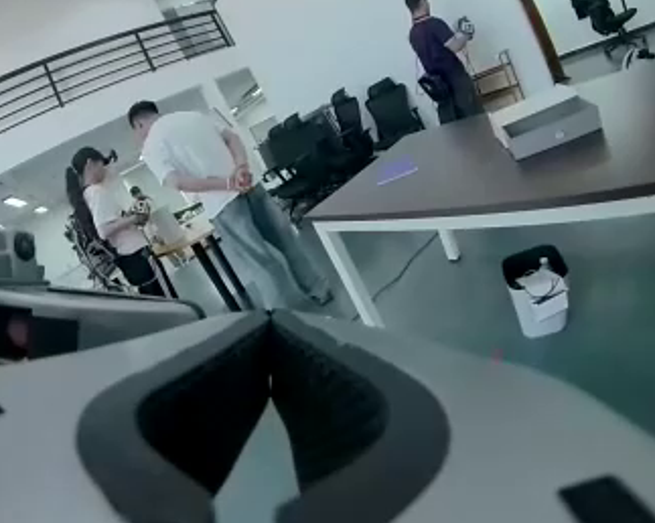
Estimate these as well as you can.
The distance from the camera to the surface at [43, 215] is 461.8 cm.
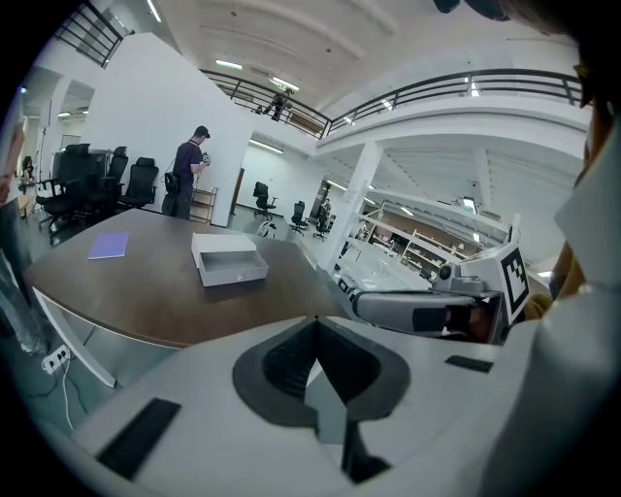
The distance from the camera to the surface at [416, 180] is 316.1 cm.
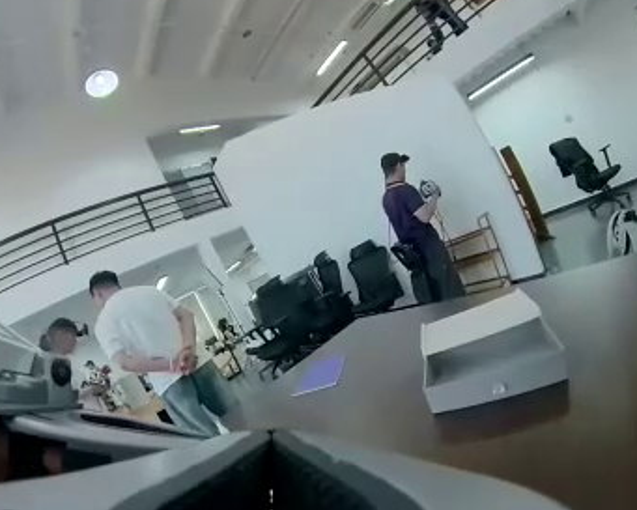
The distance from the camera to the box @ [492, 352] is 51.7 cm.
